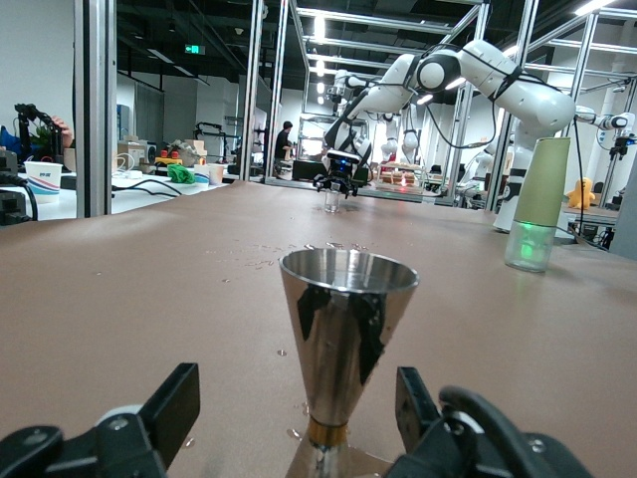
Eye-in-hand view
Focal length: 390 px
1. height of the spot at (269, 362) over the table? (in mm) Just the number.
0
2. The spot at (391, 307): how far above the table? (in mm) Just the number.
111
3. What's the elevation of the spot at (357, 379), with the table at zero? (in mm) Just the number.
82
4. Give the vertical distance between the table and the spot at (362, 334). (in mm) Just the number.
102
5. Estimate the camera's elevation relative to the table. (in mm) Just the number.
153
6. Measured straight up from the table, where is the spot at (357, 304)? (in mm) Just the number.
113
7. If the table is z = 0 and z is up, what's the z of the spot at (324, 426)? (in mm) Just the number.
55
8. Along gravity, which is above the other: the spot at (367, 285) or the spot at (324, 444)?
spot at (367, 285)
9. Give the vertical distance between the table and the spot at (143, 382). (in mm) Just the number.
0
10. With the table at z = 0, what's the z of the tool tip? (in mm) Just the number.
56
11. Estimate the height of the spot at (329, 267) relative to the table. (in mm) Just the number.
113
